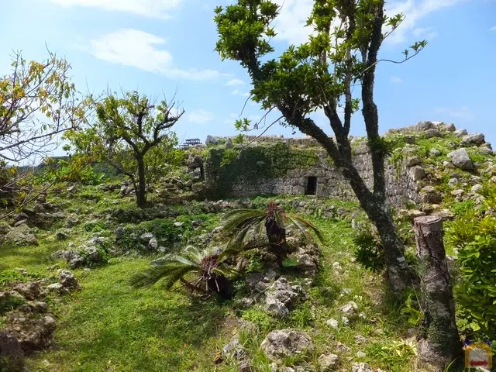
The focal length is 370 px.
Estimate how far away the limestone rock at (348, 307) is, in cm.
528.1
